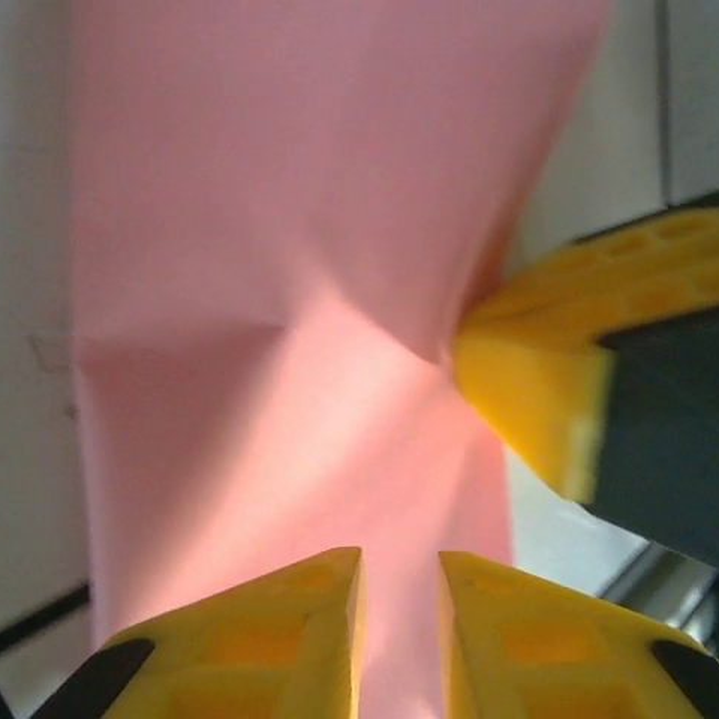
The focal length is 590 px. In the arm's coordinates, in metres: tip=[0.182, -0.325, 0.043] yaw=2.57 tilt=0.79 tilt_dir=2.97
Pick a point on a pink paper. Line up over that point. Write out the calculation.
Pink paper: pixel (304, 176)
Going straight down, the gripper lands at: (299, 521)
Offset right in the picture ≈ 0.002 m
Offset up in the picture ≈ 0.064 m
Picture right, in the arm's axes = (cos(yaw), sin(yaw)) = (cos(2.57), sin(2.57)) = (-0.841, 0.541)
Picture up, in the arm's axes = (-sin(yaw), cos(yaw)) = (-0.541, -0.841)
Move = offset right · picture right + offset up · picture up = 0.002 · (-0.841, 0.541) + 0.064 · (-0.541, -0.841) = (-0.036, -0.053) m
Target = tip + move = (0.182, -0.325) + (-0.036, -0.053) = (0.146, -0.378) m
Distance to move = √((-0.036)² + (-0.053)²) = 0.064 m
Already lined up (within 0.02 m)? 0.064 ≥ 0.02, so no
